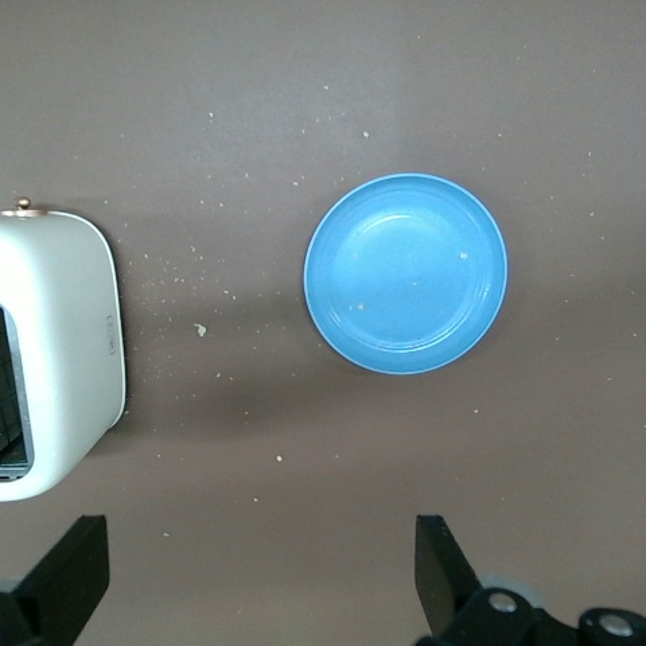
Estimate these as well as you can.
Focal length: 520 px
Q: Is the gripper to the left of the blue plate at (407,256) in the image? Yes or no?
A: yes
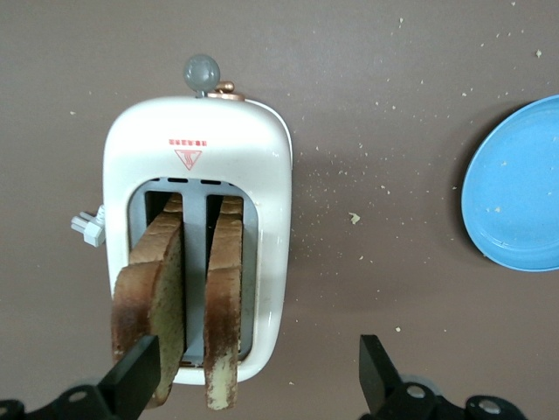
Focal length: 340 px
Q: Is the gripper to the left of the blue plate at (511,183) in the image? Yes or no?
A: yes
